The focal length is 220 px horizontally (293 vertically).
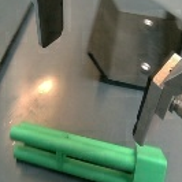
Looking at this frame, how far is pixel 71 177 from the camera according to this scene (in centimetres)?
21.7

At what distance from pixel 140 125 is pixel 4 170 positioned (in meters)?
0.158

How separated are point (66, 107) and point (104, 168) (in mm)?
85

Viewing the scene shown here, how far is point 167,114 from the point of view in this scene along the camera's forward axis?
0.265 meters

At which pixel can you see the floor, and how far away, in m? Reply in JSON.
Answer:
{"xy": [44, 85], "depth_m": 0.284}

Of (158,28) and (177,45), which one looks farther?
(158,28)

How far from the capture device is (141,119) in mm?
126

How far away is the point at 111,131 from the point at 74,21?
0.561ft

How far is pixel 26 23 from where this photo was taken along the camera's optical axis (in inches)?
13.86

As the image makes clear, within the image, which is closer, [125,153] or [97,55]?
[125,153]

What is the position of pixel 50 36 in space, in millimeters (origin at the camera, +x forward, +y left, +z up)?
(143, 27, 27)

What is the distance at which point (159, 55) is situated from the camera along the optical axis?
308 millimetres

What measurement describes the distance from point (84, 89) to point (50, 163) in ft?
0.311

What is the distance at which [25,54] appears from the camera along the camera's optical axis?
0.315 m

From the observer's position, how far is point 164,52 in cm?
31.1

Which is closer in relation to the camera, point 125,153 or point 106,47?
point 125,153

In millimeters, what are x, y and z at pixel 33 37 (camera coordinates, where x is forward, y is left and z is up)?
(335, 89, 62)

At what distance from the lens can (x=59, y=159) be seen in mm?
208
